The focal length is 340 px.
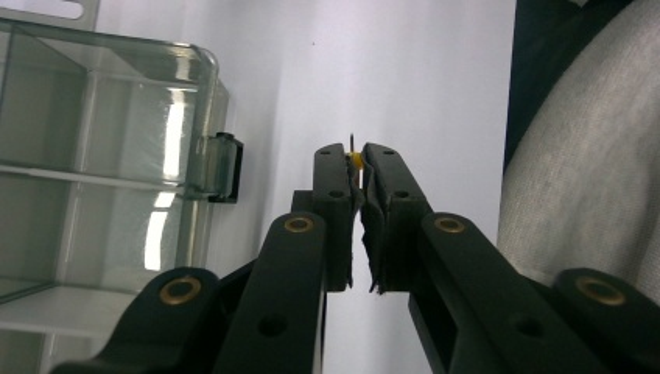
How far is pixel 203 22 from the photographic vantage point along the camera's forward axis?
6.11 inches

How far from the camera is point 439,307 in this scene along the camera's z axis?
2.81 inches

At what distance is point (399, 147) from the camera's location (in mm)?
157

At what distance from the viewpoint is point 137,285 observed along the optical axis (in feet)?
0.482

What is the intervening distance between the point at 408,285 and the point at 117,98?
0.147 metres

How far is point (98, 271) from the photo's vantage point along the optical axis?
146mm

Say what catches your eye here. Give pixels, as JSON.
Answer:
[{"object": "small yellow pin", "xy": [355, 161]}]

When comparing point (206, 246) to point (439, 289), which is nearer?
point (439, 289)

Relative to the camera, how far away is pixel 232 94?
0.506 feet

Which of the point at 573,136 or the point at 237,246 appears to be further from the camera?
the point at 573,136

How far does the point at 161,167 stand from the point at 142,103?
3.0cm

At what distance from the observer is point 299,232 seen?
0.237 ft

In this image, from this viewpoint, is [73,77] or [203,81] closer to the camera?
[203,81]

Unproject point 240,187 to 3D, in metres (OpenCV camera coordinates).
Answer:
(-0.040, 0.001, 0.152)

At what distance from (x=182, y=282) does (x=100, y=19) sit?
0.152 meters

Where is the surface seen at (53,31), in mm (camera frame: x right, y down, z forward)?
(-92, -52, 112)

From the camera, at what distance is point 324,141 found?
155 millimetres

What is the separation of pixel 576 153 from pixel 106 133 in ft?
0.783
